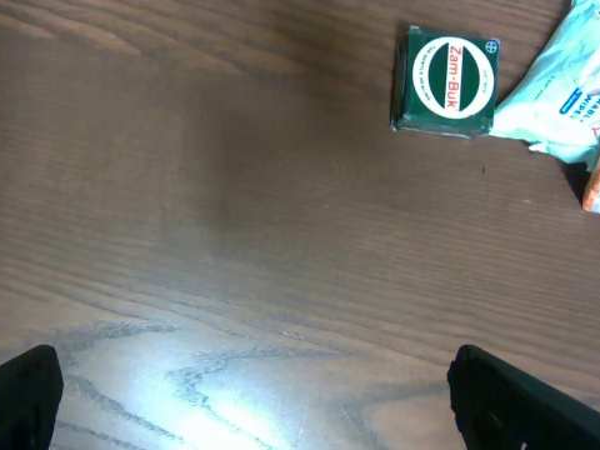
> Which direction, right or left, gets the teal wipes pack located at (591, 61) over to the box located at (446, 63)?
left
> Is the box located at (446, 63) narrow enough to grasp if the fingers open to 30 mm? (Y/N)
N
